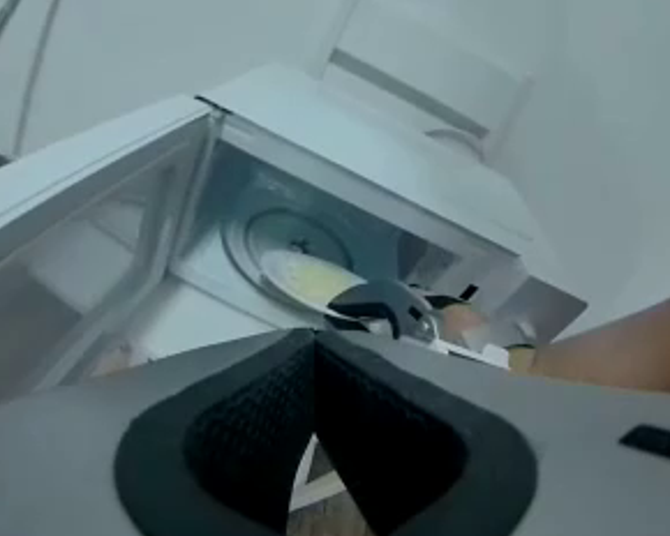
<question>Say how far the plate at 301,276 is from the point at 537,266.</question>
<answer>Just about 27.6 cm.</answer>
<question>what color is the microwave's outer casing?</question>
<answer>The casing is white.</answer>
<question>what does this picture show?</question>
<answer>A wrist or gripper camera view of an open microwave with a plate of something yellowish at its opening and a person's arm reaching in from the right.</answer>
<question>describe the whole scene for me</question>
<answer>A white microwave stands with its door swung open to the left, and a plate with something yellowish on it is at the opening, partly over the round turntable. Dark gripper fingers fill the bottom of the view, and a person's arm reaches in from the right. The walls behind are pale and plain.</answer>
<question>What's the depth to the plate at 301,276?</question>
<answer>46.0 cm or so.</answer>
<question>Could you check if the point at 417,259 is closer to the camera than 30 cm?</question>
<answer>nope</answer>
